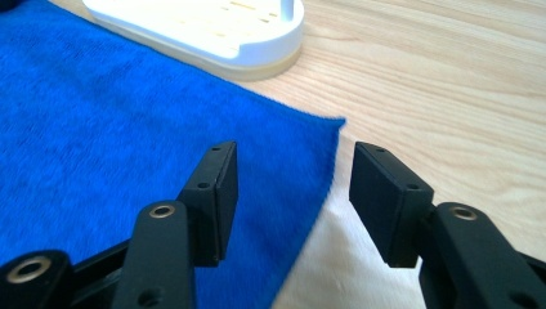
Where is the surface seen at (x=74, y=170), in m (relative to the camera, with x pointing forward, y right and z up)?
(0.136, -0.097, -0.008)

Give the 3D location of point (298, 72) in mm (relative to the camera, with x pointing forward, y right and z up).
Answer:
(172, 16, 50)

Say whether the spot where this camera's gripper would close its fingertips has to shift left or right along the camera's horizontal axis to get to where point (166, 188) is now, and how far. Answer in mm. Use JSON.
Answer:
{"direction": "left", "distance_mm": 58}

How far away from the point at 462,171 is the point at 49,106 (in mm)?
223

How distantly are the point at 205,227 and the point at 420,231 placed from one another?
0.181 feet

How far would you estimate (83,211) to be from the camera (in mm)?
124

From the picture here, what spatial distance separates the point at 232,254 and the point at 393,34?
6.96 inches

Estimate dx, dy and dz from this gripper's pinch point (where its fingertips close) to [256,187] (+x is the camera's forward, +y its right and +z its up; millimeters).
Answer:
(16, -16, -9)

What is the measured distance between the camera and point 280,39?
15.3cm

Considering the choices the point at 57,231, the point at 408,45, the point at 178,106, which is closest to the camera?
the point at 57,231

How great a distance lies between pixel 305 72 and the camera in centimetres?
17.2

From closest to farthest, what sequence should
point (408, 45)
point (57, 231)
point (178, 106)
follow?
1. point (57, 231)
2. point (178, 106)
3. point (408, 45)

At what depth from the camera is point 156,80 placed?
0.544 ft

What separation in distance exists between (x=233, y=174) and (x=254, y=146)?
48 millimetres

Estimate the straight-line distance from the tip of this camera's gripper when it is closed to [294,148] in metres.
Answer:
0.027

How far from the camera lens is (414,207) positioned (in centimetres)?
7.1

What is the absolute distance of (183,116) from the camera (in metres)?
0.151

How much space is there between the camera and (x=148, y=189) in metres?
0.129

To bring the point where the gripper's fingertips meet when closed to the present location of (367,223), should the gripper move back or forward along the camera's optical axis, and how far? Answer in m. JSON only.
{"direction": "back", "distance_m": 0.024}

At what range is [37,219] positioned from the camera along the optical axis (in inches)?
4.80

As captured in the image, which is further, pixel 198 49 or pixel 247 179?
pixel 198 49

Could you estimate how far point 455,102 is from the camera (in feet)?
0.514

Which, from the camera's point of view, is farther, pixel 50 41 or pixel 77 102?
pixel 50 41

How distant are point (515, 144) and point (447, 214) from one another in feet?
0.372

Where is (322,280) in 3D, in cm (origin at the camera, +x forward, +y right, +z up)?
(10.9, 2.0, -4.9)

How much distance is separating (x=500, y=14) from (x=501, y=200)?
0.516 ft
